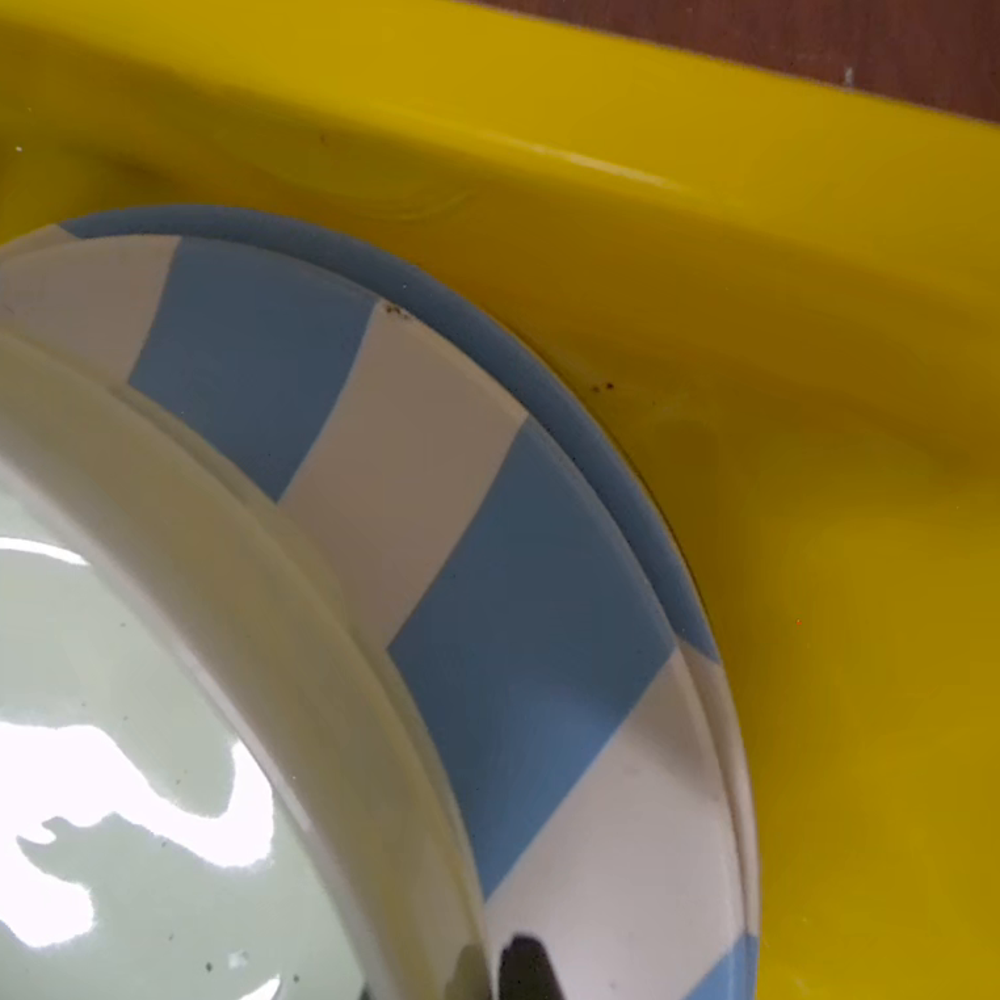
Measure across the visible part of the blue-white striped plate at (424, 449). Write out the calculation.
Physical size: about 14.6 cm
Opposite edges: (149, 209), (751, 991)
Size in the image = sqrt((751 - 149)^2 + (991 - 209)^2) = 987 px
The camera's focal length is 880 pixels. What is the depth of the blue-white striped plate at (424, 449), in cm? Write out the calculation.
Distance = focal length * physical size / size in the image = 880 * 14.6 / 987 = 13.0 cm
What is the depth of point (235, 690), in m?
0.064
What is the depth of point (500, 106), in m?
0.083
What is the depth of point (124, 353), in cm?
14.9
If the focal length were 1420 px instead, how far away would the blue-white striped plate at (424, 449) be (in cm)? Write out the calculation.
Distance = focal length * physical size / size in the image = 1420 * 14.6 / 987 = 21.0 cm
